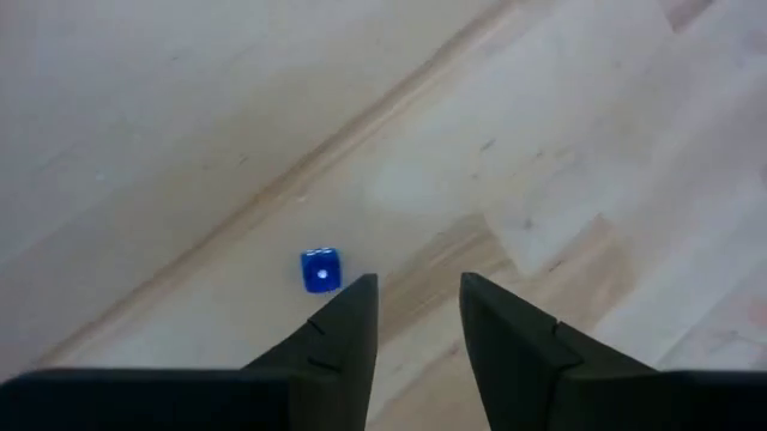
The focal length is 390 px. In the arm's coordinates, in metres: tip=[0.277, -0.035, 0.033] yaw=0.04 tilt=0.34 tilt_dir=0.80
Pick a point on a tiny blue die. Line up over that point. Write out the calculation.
Tiny blue die: at (320, 272)
Going straight down, the gripper lands at: (381, 252)
Offset right in the picture ≈ -0.025 m
Offset up in the picture ≈ -0.004 m
Picture right, in the arm's axes = (cos(yaw), sin(yaw)) = (cos(0.04), sin(0.04)) = (0.999, 0.040)
Picture up, in the arm's axes = (-sin(yaw), cos(yaw)) = (-0.040, 0.999)
Move = offset right * picture right + offset up * picture up = -0.025 * (0.999, 0.040) + (-0.004) * (-0.040, 0.999) = (-0.025, -0.005) m
New position = tip + move = (0.277, -0.035) + (-0.025, -0.005) = (0.252, -0.040) m
Distance to move = sqrt((-0.025)^2 + (-0.005)^2) = 0.025 m
Lined up already (within 0.02 m)? 0.025 >= 0.02, so no
